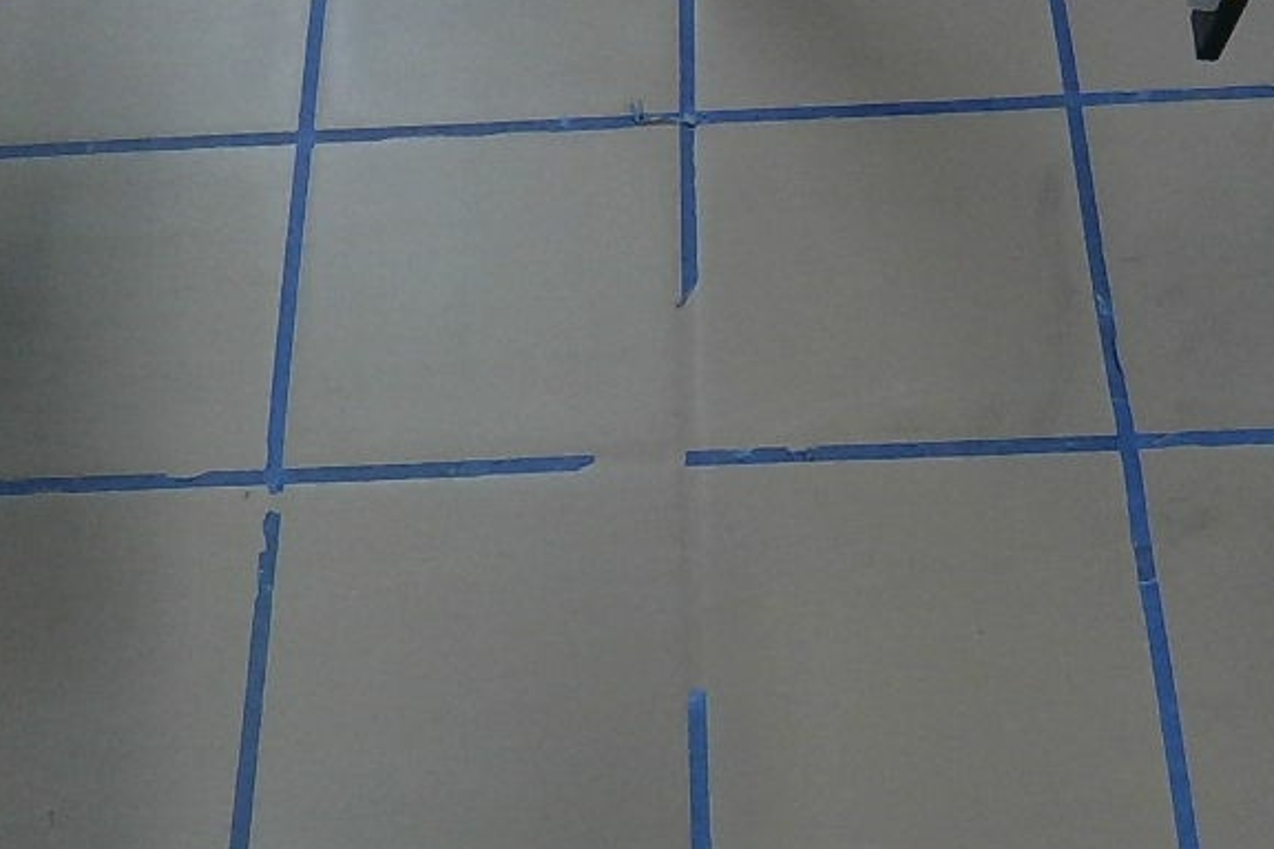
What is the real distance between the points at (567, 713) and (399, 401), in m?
0.217
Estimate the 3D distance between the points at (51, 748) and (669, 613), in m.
0.340
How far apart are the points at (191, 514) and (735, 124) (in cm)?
41.2
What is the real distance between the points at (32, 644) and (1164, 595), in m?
0.623
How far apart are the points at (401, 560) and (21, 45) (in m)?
0.472
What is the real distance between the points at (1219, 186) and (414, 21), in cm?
52.8
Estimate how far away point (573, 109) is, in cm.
99.0
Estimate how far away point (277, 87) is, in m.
1.010
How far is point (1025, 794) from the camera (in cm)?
79.5
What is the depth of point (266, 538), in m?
0.877
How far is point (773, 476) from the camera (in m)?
0.874
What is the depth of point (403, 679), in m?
0.839
